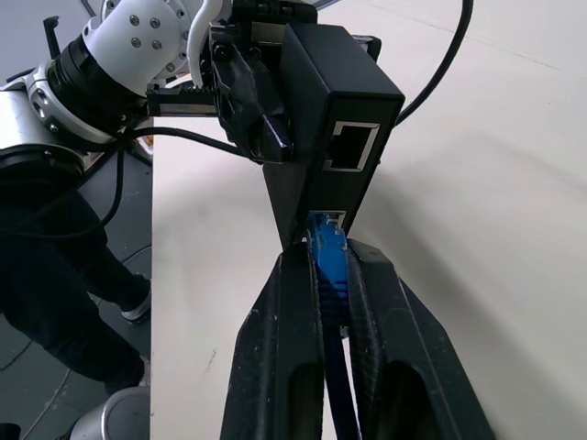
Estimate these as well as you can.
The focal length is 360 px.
Prompt: Find the depth of the point at x=129, y=315.
Response: around 113.8 centimetres

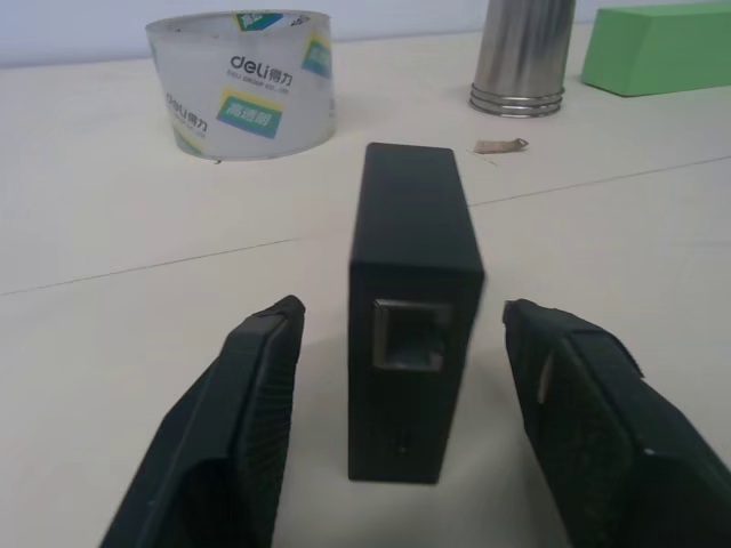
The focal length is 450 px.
Prompt: Find the depth of the small black box near x=411, y=287.
Response: around 6.9 centimetres

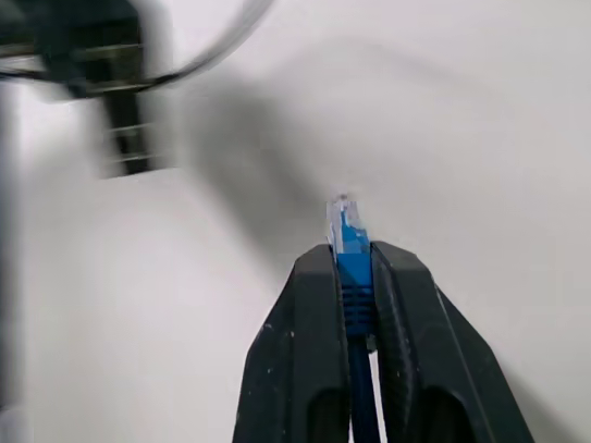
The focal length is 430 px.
Prompt: Find the depth of the point at x=273, y=110.
Response: around 28.6 centimetres

